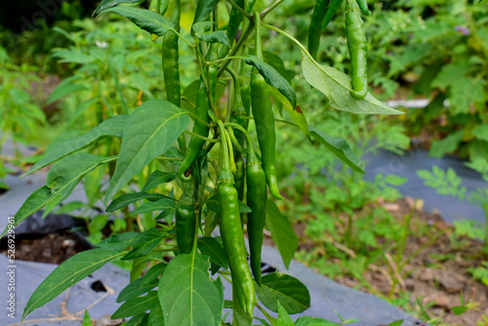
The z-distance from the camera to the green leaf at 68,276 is 17.3 in.
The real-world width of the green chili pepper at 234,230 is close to 0.6 in.
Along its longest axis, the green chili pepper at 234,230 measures 5.4 in.
